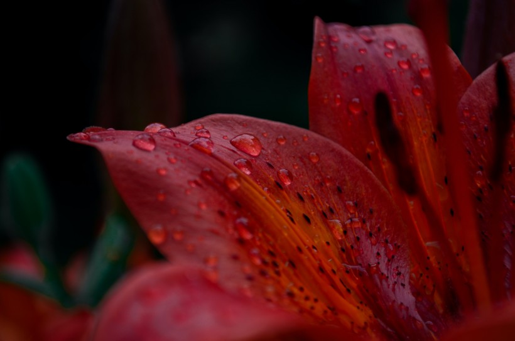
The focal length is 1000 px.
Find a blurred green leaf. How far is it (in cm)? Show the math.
Pixel: (106, 260)
Edges: (87, 304), (124, 219)
Span in pixels = sqrt((124 - 87)**2 + (304 - 219)**2) = 93 px
True span ~ 2.4 cm
Distance from the camera = focal length * true span / span in pixels = 1000 * 2.4 / 93 = 25.8 cm
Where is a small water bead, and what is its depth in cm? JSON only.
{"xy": [247, 144], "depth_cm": 19.6}
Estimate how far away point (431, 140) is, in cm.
21.8
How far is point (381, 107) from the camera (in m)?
0.198
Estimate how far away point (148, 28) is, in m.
0.260
